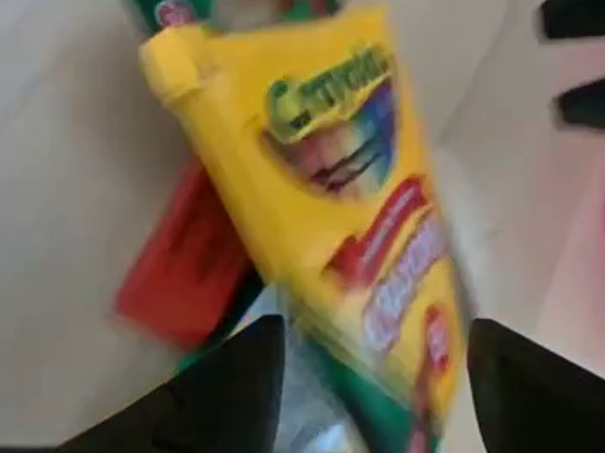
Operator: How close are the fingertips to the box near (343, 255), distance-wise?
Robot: ~18 mm.
